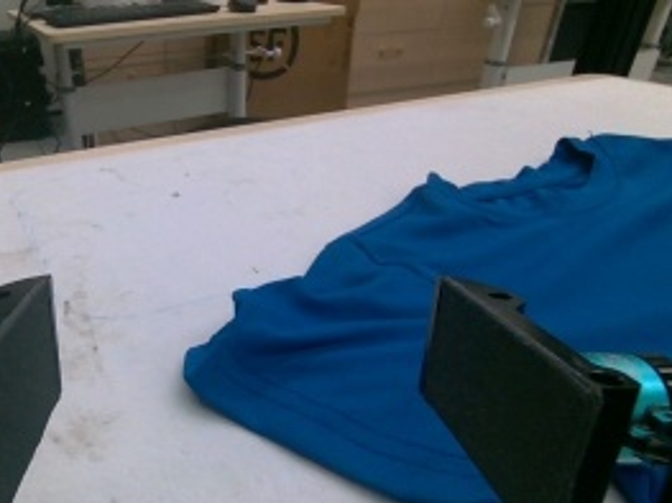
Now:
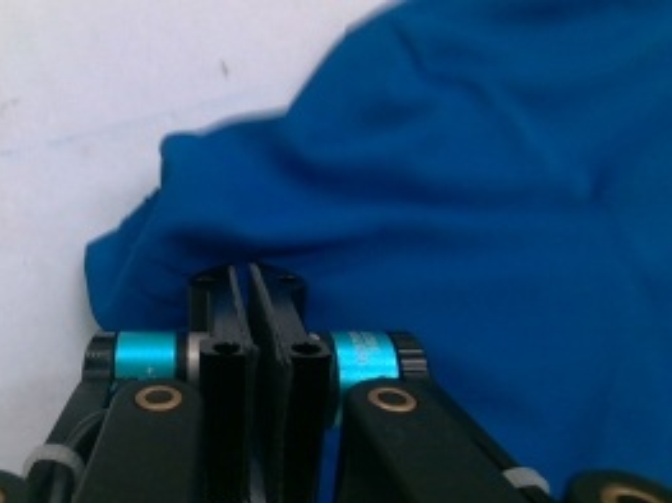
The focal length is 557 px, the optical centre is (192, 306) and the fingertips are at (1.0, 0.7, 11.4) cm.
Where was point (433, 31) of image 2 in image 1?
[378, 243]
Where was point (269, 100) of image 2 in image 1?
[290, 274]
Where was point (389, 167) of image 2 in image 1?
[367, 306]
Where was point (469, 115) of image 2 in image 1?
[410, 280]
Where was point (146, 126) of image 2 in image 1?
[213, 299]
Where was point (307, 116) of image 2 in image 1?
[312, 285]
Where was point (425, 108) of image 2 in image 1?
[382, 275]
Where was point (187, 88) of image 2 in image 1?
[234, 280]
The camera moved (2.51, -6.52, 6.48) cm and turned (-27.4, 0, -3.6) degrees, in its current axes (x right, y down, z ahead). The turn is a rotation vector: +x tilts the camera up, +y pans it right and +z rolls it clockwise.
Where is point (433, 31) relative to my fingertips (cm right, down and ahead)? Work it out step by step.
Same point in image 1: (378, 243)
Lens distortion: small
Corrected for the turn = (378, 243) rotated by (27.4, 0, 3.6) degrees = (427, -52)
Disparity in y = -52 - 31 = -83 px
Pixels from centre = -52 - 306 = -358 px
Depth = (focal length × move down - pixels from centre × move ahead) / disparity = (557 × (-6.52) - (-358) × 6.48) / (-83) = (-3631.64 - (-2319.84)) / (-83) = -1311.8 / (-83) = 15.8 cm
Right of the camera = (x - centre x) × depth / focal length = (433 - 192) × 15.8 / 557 = 6.8 cm
Down from the camera = (y - centre y) × depth / focal length = (31 - 306) × 15.8 / 557 = -7.8 cm
Offset = (right, down, depth) - fingertips = (6.8, -7.8, 15.8) - (1.0, 0.7, 11.4) = (5.8, -8.5, 4.4) cm
Between the fingers? no
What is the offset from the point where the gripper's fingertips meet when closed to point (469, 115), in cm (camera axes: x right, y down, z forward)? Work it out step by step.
Same point in image 1: (410, 280)
Lens distortion: small
Corrected for the turn = (410, 280) rotated by (27.4, 0, 3.6) degrees = (453, 1)
Disparity in y = 1 - 115 = -114 px
Pixels from centre = 1 - 306 = -305 px
Depth = (focal length × move down - pixels from centre × move ahead) / disparity = (557 × (-6.52) - (-305) × 6.48) / (-114) = (-3631.64 - (-1976.4)) / (-114) = -1655.24 / (-114) = 14.5 cm
Right of the camera = (x - centre x) × depth / focal length = (469 - 192) × 14.5 / 557 = 7.2 cm
Down from the camera = (y - centre y) × depth / focal length = (115 - 306) × 14.5 / 557 = -5.0 cm
Offset = (right, down, depth) - fingertips = (7.2, -5.0, 14.5) - (1.0, 0.7, 11.4) = (6.2, -5.7, 3.1) cm
Between the fingers? no
